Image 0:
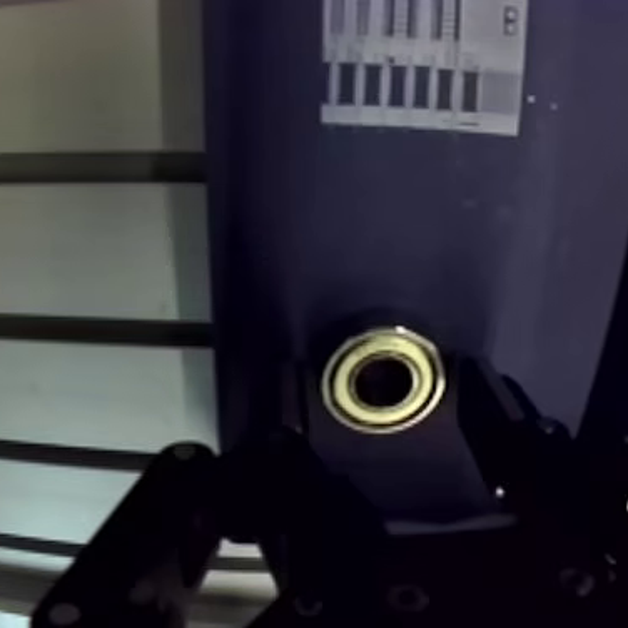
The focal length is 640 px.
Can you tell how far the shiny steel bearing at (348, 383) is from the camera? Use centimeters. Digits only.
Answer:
17.3
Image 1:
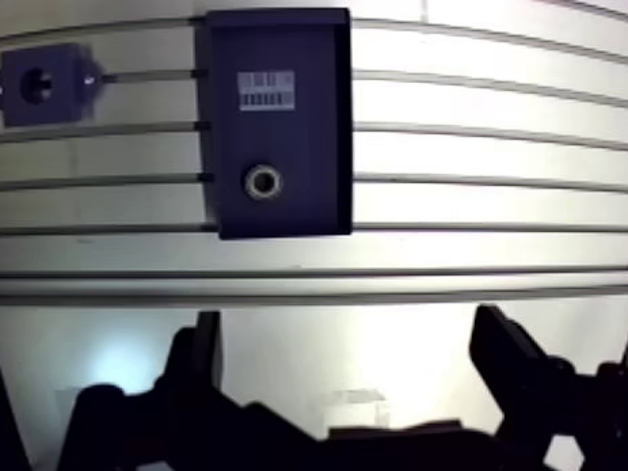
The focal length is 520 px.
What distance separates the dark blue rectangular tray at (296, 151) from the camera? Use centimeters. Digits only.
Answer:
48.0
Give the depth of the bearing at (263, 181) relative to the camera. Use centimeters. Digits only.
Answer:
48.8
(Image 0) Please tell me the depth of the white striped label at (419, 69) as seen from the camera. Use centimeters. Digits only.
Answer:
14.3
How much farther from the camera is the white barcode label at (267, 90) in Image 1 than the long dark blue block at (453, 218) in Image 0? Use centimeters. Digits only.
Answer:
29.8
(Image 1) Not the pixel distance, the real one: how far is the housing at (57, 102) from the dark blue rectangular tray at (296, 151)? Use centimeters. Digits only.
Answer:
22.9
